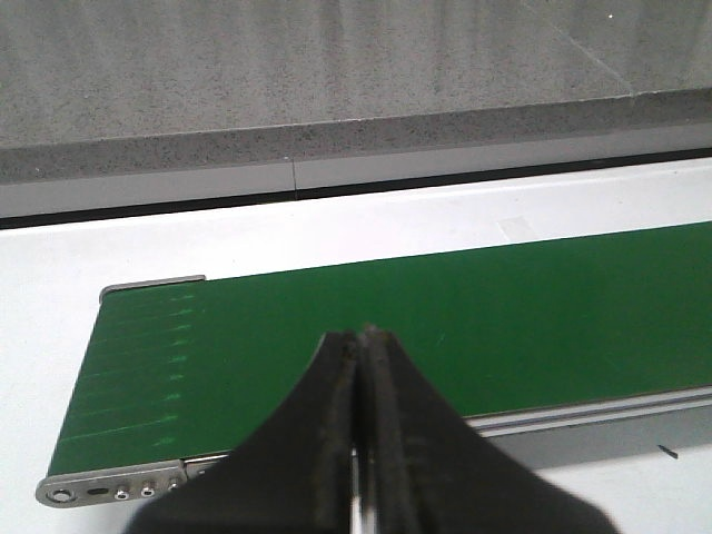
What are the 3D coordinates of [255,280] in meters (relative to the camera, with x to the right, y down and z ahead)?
(-0.079, 0.030, 0.426)

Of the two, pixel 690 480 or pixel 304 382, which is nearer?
pixel 304 382

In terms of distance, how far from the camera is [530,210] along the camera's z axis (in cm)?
60.1

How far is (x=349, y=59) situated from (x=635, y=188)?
1.243 feet

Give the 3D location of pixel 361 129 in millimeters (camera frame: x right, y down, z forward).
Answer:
(4, -119, 576)

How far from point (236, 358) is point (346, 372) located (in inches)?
11.37

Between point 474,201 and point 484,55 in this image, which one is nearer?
point 474,201

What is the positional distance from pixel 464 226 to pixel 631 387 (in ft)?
0.90

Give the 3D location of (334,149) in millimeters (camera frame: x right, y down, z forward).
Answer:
(-25, -100, 589)

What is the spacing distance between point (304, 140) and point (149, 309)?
0.25 m

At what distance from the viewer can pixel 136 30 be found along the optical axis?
0.80m

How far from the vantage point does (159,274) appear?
1.754ft

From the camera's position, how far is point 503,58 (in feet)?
2.27

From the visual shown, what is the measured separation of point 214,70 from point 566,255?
0.48 metres

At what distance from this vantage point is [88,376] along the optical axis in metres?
0.36

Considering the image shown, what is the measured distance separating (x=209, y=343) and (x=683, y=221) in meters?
0.50

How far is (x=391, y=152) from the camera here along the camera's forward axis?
60.9cm

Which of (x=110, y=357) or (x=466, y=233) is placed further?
(x=466, y=233)

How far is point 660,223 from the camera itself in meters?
0.58

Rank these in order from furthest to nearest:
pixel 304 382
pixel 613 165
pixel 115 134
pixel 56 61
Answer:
pixel 56 61
pixel 613 165
pixel 115 134
pixel 304 382

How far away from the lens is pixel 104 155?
559mm

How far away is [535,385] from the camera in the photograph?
1.119 feet

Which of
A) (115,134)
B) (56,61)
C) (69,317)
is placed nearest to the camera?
(69,317)
